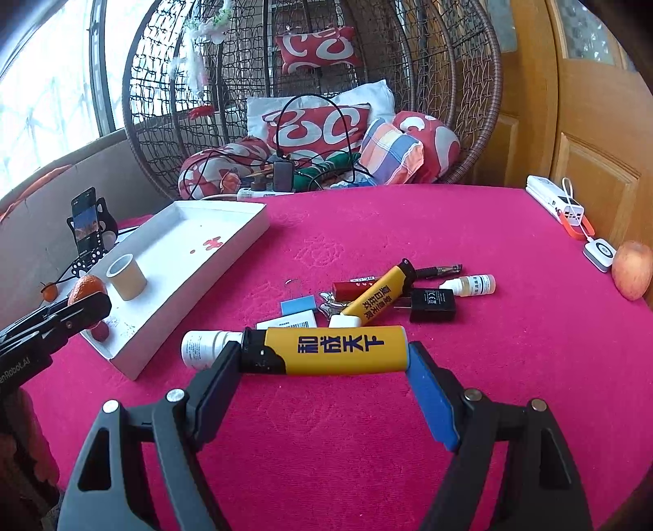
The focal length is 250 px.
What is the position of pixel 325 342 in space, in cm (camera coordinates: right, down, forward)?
(0.0, 3.0, 11.2)

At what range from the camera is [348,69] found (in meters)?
0.77

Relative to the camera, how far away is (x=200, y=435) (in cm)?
6.0

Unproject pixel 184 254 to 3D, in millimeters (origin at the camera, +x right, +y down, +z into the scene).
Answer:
(-222, -34, 355)

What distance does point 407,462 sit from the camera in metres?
0.13

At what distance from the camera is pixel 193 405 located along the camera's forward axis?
2.64 inches

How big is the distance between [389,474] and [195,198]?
59.1 cm

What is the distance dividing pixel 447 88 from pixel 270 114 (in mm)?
610

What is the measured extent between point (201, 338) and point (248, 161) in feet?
1.95

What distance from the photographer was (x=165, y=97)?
1.745 ft

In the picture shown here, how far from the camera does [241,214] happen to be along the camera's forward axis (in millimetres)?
388

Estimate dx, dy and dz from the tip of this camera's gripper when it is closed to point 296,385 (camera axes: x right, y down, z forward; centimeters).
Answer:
(-2.3, 5.1, 5.7)

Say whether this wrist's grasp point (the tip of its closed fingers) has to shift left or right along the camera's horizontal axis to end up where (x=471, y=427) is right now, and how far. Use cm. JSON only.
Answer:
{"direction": "right", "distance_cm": 4.3}

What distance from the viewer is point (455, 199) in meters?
0.39

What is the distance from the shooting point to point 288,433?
0.16 metres

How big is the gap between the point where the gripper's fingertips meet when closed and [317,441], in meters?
0.08

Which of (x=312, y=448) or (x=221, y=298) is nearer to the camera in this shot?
(x=312, y=448)

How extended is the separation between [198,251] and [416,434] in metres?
0.37

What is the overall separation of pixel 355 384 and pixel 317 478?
7.9 centimetres

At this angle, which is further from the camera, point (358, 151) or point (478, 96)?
point (358, 151)

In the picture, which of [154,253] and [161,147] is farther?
[161,147]

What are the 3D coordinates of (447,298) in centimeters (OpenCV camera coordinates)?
(11.1, 2.0, 20.6)

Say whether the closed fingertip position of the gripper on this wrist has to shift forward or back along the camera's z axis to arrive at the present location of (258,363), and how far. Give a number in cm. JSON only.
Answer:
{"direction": "back", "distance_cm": 2.5}

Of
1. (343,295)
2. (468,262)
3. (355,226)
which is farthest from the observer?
(355,226)

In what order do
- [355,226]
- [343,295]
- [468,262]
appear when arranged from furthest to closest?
[355,226] > [468,262] > [343,295]

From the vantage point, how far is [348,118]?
2.458 feet

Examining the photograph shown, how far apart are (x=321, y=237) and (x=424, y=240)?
0.14 meters
